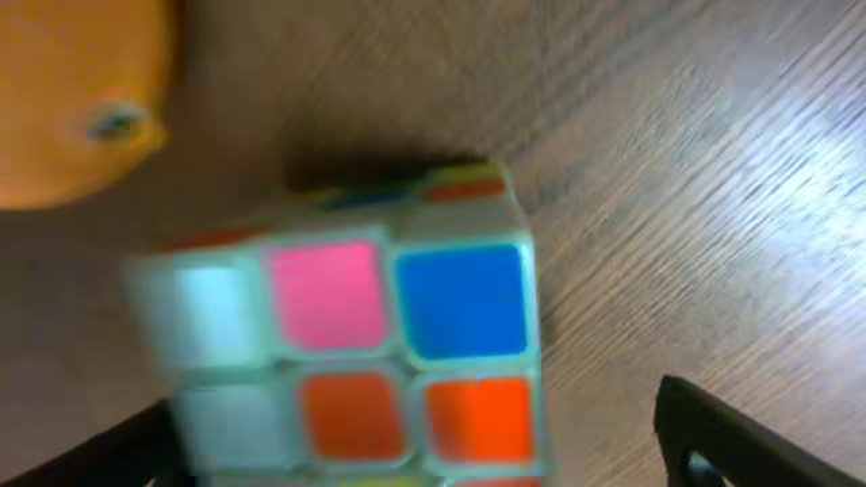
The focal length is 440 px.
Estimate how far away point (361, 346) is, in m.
0.061
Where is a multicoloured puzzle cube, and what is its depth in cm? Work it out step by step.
Pixel: (341, 315)
Edge pixels: (156, 351), (536, 323)
Apparent span = sqrt((536 - 156)**2 + (351 - 323)**2) = 381 px
Physical span ~ 5.5 cm
Distance from the camera = focal length * physical span / apparent span = 440 * 5.5 / 381 = 6.4 cm
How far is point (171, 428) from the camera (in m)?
0.074
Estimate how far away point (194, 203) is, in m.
0.116
